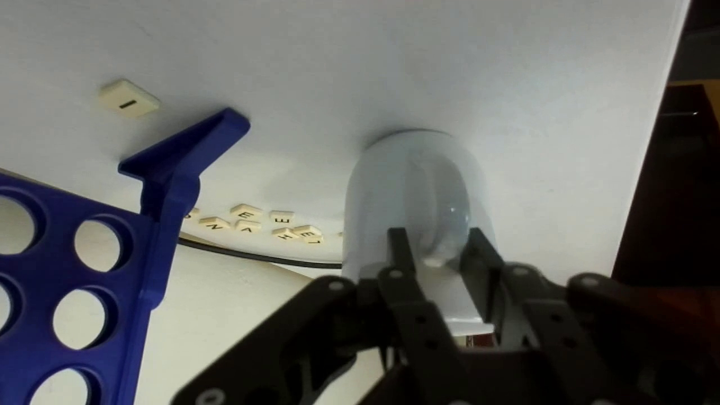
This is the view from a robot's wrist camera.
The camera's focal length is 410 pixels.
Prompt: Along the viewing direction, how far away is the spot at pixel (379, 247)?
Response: I'd estimate 17.5 centimeters.

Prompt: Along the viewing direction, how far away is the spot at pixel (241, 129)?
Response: I'd estimate 19.3 centimeters.

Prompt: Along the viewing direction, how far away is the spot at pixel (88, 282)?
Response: I'd estimate 16.3 centimeters.

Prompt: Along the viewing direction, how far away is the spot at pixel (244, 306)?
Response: I'd estimate 50.3 centimeters.

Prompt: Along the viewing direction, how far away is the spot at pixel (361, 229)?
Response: I'd estimate 18.5 centimeters.

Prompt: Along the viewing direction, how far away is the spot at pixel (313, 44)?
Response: I'd estimate 15.3 centimeters.

